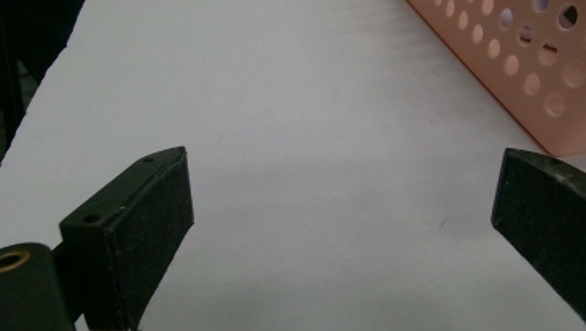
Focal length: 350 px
Q1. Which sits further from the lens, the basket at pixel x=543, y=54 or the spot at pixel x=19, y=11? Answer in a sentence.
A1. The spot at pixel x=19, y=11 sits farther back.

Q2. which of the spot at pixel x=425, y=18 and the spot at pixel x=54, y=16 does the camera see from farther away
Answer in a sentence.
A2. The spot at pixel x=54, y=16 sits farther back.

Q3. What is the Euclidean distance between the basket at pixel x=543, y=54 and the spot at pixel x=19, y=11? Tell me briefly.
A3. Roughly 55.2 in.

Q4. Depth to the spot at pixel x=562, y=307, please. Answer in a sentence.
A4. It's 4.7 in away.

Q5. Is the spot at pixel x=86, y=145 more distant from the camera than 10 in? (Y/N)
A5. N.

Q6. What's the z-distance of the spot at pixel x=139, y=70 from the camera? Answer in a sentence.
A6. I'd estimate 8.7 in.

Q7. From this vantage point, how far off is the spot at pixel x=249, y=31? Tell me briefly.
A7. 10.0 in, roughly.

